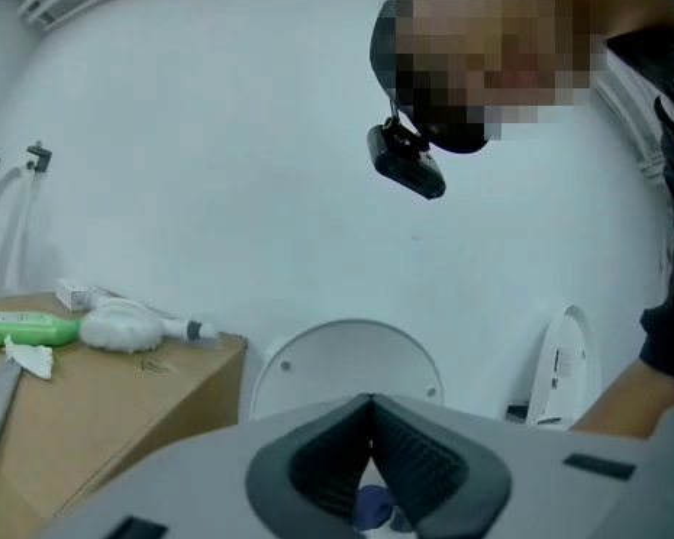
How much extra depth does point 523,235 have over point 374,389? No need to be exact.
25 cm.

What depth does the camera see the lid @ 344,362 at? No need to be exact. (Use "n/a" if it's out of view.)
35 cm.

